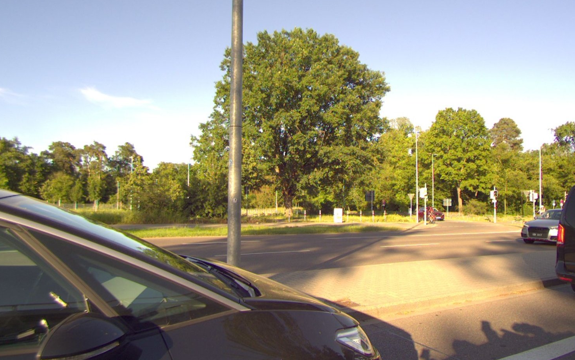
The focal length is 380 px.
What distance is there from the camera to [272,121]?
36.8m

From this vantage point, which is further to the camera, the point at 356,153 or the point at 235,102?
the point at 356,153

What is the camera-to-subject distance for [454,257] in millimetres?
9112

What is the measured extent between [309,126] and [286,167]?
21.4 feet

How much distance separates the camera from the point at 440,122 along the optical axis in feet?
255

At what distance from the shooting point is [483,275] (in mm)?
7022

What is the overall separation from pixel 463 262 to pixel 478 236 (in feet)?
30.5

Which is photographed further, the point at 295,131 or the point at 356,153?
the point at 356,153

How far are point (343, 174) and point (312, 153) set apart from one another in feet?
15.3

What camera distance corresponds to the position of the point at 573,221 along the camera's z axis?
5895mm

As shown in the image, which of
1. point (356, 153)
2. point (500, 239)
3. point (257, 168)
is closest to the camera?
point (500, 239)

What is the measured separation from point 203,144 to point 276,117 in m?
8.11

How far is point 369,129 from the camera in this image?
39863mm

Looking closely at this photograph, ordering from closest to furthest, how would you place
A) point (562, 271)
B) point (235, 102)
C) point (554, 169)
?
point (235, 102)
point (562, 271)
point (554, 169)

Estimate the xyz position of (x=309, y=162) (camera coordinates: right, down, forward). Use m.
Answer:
(2.96, -2.20, 51.17)

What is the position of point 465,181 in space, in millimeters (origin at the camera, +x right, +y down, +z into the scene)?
(34319, 313, 74083)

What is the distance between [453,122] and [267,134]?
176ft

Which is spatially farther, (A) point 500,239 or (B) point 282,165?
(B) point 282,165

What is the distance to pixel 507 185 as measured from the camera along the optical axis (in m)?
76.8

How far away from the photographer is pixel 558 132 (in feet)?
259

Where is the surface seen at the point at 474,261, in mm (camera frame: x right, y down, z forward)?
(4215, 1759, 8580)

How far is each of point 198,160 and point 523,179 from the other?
6397 centimetres

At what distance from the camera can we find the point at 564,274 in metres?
5.88
